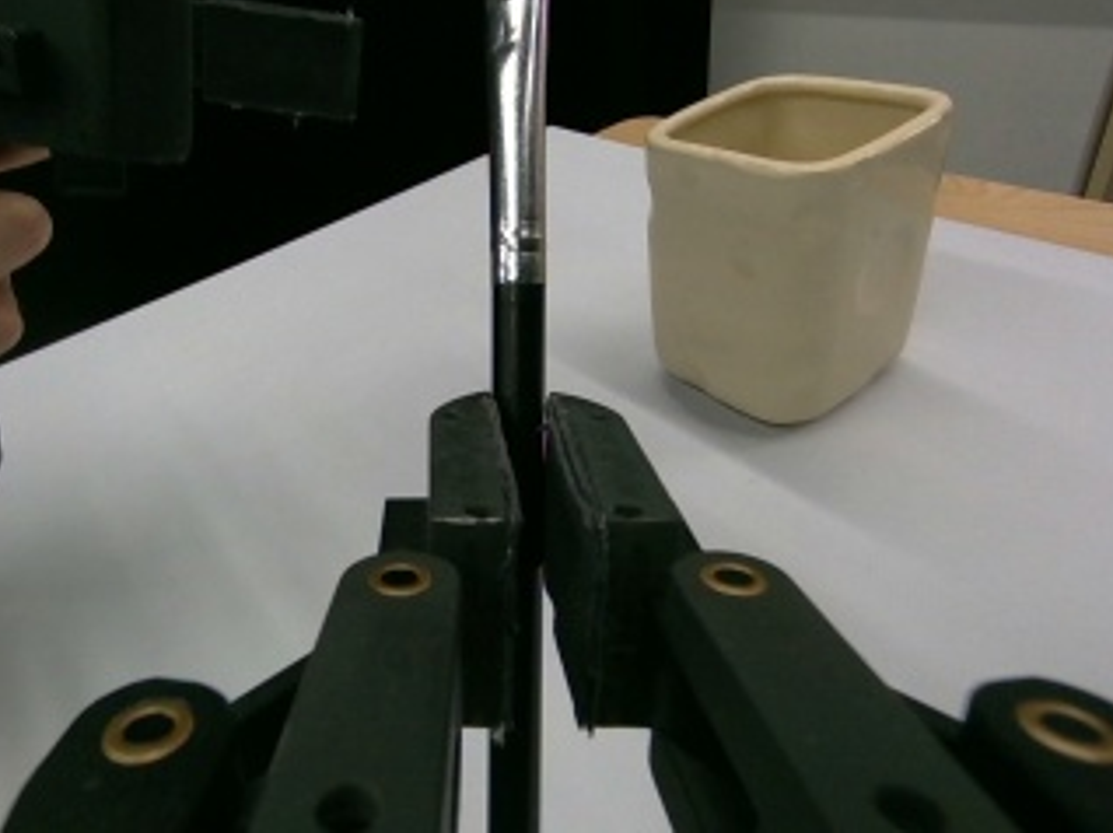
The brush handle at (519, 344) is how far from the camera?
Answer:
86 mm.
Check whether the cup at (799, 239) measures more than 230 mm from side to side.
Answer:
No.
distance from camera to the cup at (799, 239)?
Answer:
240 mm.
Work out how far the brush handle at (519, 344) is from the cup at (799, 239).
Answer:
190 mm.
